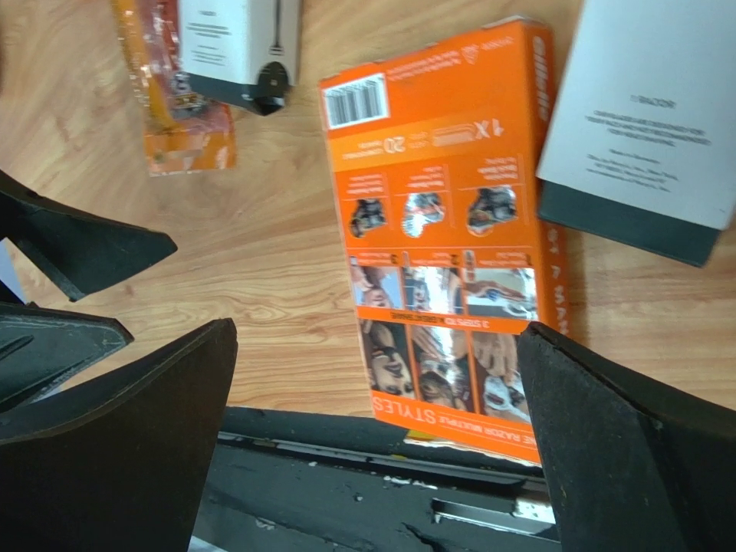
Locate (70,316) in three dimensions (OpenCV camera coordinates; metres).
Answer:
(-0.124, 0.017, 0.206)

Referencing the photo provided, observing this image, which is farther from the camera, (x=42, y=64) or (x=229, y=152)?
(x=42, y=64)

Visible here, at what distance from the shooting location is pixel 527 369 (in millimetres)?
139

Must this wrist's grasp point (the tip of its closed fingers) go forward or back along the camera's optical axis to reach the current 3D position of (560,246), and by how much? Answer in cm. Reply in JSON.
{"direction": "forward", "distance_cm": 4.3}

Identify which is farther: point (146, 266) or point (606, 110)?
point (146, 266)

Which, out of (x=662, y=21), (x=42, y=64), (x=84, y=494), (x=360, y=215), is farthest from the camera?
(x=42, y=64)

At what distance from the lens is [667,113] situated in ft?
0.449

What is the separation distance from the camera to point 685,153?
137mm

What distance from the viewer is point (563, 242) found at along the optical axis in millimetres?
194

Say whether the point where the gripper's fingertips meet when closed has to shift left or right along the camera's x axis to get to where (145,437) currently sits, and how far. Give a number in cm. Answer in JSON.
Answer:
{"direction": "left", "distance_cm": 4.4}

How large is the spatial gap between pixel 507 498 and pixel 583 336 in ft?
0.338

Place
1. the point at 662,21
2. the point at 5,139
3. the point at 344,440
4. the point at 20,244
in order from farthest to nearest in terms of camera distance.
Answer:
the point at 5,139
the point at 344,440
the point at 20,244
the point at 662,21

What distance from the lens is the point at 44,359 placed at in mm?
209

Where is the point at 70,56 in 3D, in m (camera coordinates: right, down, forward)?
(-0.257, -0.189, 0.425)

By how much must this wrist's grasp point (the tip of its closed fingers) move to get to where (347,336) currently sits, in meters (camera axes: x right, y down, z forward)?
(-0.014, 0.020, 0.148)

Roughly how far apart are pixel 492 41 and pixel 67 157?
462 mm

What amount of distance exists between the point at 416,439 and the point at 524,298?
137mm

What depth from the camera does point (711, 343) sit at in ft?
0.575

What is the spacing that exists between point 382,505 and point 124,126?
1.142 feet

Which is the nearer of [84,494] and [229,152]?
[84,494]

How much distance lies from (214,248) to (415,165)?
0.209 meters

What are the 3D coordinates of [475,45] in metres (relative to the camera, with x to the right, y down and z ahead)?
(0.039, -0.082, 0.175)

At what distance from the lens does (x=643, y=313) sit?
187 mm

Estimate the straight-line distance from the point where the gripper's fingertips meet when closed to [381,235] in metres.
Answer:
0.085

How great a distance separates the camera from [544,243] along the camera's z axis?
183 mm

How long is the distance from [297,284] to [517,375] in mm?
158

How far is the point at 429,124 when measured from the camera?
0.643 ft
